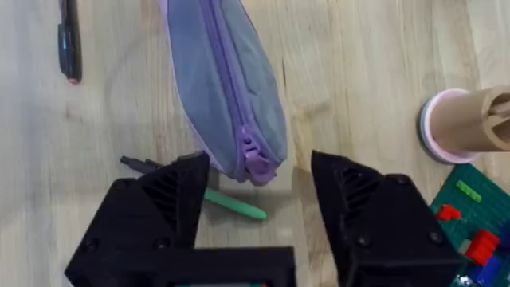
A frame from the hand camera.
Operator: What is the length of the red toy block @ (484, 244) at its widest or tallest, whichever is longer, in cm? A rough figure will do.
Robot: I'd put the red toy block @ (484, 244) at 3 centimeters.
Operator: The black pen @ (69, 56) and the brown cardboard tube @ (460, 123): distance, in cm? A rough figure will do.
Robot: About 37 centimeters.
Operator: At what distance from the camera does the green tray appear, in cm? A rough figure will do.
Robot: The camera is 31 centimeters from the green tray.
